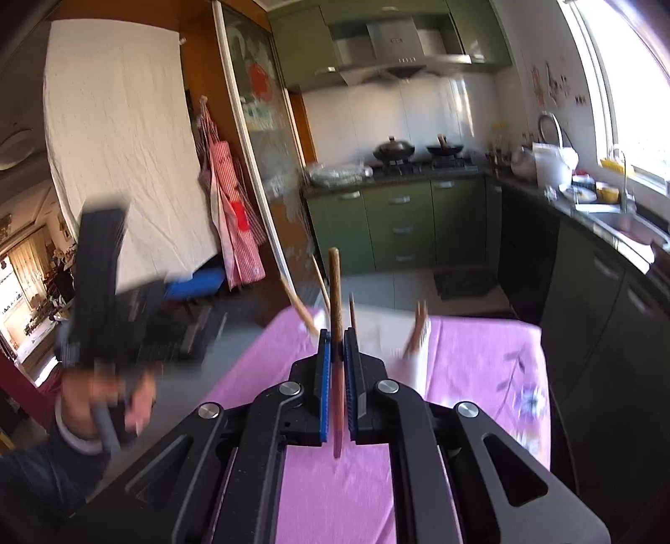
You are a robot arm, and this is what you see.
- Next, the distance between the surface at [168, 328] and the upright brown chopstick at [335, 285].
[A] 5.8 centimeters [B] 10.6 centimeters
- [B]
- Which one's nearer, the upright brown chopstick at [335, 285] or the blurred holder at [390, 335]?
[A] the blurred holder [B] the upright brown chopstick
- [B]
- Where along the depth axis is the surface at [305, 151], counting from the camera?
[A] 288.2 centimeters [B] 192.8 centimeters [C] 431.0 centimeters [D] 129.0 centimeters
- [B]
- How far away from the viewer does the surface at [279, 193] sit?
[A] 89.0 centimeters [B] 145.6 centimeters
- [B]
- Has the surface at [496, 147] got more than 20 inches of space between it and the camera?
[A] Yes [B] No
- [A]
